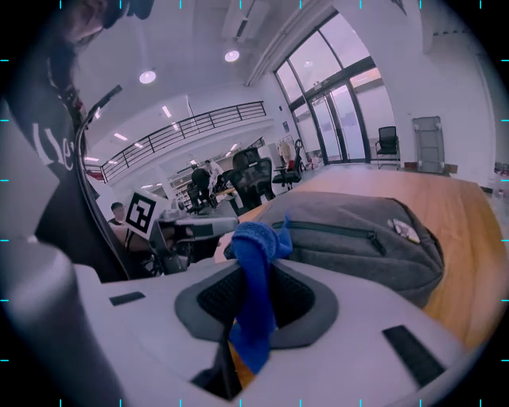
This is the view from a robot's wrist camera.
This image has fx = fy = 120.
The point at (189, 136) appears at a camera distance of 4.12 meters.
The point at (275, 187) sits 3.74 meters from the camera.
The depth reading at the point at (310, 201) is 0.24 meters.
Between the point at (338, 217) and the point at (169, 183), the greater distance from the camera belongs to the point at (169, 183).
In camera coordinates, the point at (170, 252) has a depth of 0.17 meters.
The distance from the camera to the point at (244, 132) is 5.02 meters.
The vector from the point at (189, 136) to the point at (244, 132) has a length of 2.37 meters.
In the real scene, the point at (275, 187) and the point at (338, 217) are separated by 3.63 meters, point to point.
